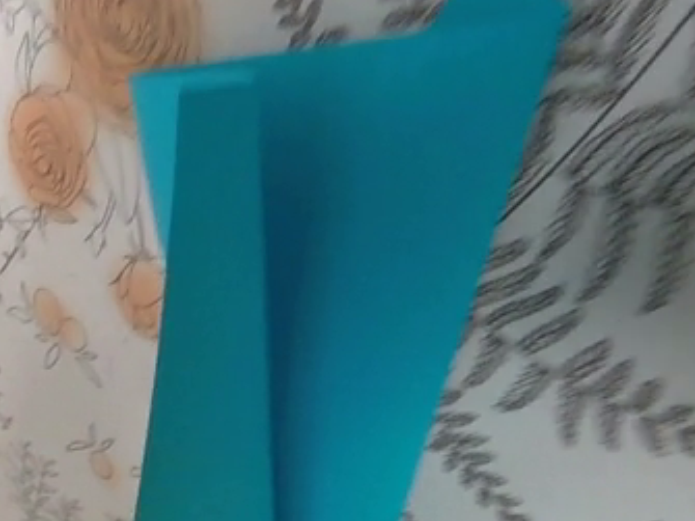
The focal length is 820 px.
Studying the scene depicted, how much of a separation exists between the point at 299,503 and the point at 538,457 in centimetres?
4.6

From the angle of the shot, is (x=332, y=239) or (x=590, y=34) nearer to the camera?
(x=590, y=34)

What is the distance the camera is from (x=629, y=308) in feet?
0.376

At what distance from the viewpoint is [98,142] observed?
164 millimetres

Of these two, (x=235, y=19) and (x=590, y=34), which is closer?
(x=590, y=34)

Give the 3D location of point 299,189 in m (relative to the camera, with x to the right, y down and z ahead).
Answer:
(-0.008, -0.011, 0.131)

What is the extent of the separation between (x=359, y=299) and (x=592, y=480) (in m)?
0.043

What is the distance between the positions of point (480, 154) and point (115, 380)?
11.0 cm

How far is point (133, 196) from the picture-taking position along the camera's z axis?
0.536 ft

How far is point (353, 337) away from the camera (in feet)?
0.445

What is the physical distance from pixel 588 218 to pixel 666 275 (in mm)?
12

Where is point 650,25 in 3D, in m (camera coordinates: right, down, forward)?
(0.035, -0.027, 0.102)

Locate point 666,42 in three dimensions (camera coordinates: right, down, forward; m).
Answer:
(0.037, -0.025, 0.102)

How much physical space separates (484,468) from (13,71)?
12.7 cm

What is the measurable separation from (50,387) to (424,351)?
0.116 m

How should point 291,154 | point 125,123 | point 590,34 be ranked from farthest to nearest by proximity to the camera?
1. point 125,123
2. point 291,154
3. point 590,34

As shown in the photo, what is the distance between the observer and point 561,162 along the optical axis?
0.372ft

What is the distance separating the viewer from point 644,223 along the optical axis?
0.361 ft

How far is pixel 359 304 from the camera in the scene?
0.133 meters

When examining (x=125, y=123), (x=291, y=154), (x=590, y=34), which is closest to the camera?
(x=590, y=34)

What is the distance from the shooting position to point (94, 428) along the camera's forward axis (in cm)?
19.9

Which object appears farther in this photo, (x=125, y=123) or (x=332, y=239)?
(x=125, y=123)

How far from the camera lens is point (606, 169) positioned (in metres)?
0.110
